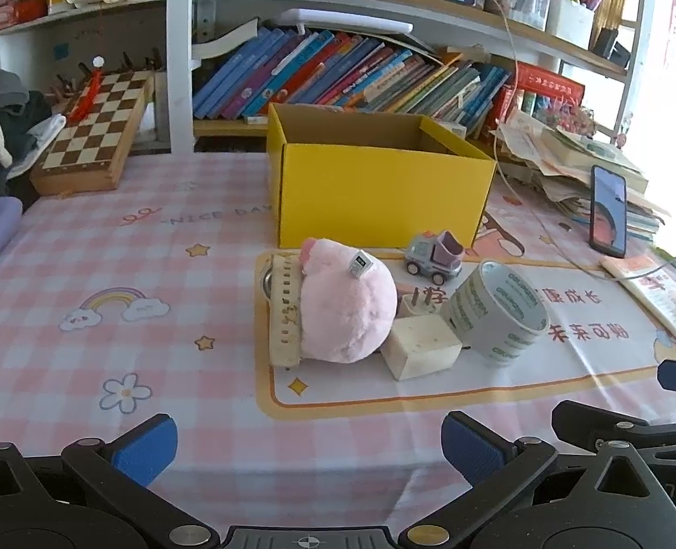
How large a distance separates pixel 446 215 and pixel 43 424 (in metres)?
0.44

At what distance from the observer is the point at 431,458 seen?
0.802 ft

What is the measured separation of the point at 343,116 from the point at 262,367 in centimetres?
40.7

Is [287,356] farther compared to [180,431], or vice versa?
[287,356]

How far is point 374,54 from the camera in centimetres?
69.9

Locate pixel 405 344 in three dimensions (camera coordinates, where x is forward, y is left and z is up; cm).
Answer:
(29.0, -4.9, -5.0)

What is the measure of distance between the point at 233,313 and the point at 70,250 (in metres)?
0.23

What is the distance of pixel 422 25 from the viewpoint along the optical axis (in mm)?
780

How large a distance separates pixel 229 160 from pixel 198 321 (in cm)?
40.0

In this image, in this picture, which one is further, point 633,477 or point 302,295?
point 302,295

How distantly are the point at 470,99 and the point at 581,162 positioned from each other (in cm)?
27.6

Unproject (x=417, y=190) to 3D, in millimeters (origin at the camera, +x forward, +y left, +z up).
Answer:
(421, -85, 90)

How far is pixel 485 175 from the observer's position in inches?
16.76

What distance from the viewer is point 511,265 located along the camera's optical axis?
471mm

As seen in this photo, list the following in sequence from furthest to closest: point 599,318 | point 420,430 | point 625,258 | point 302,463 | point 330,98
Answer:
1. point 330,98
2. point 625,258
3. point 599,318
4. point 420,430
5. point 302,463

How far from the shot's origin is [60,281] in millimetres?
344

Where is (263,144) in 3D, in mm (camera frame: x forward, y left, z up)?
(758, 141, 256)

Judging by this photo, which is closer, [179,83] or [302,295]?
[302,295]

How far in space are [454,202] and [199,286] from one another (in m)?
0.28

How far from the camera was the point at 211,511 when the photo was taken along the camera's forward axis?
0.760 feet

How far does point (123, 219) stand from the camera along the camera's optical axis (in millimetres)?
457

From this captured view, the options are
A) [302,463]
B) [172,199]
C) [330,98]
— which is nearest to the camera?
[302,463]

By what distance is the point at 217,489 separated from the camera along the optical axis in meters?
0.23
